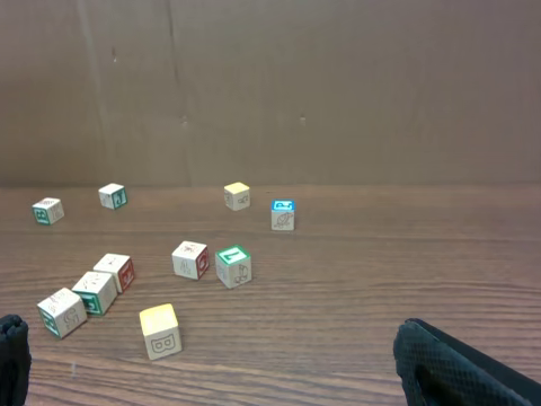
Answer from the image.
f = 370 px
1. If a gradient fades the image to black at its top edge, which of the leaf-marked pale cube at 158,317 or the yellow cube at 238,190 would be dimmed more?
the yellow cube
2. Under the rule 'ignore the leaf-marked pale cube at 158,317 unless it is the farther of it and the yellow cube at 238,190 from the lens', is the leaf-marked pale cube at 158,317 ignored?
yes
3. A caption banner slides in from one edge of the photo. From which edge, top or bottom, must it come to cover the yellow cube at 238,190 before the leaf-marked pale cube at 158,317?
top
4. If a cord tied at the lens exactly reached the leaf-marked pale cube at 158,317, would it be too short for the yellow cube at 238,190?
yes
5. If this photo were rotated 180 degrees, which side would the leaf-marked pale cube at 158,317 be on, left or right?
right
